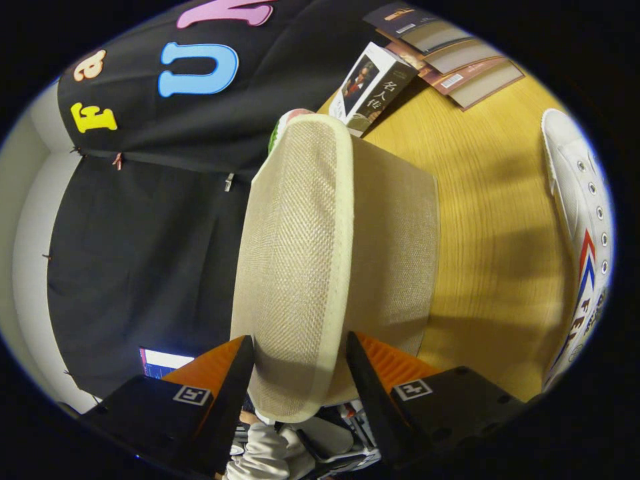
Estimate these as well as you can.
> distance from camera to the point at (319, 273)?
4.3 inches
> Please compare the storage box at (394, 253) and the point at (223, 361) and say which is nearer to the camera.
The point at (223, 361)
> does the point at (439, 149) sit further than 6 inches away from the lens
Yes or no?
Yes
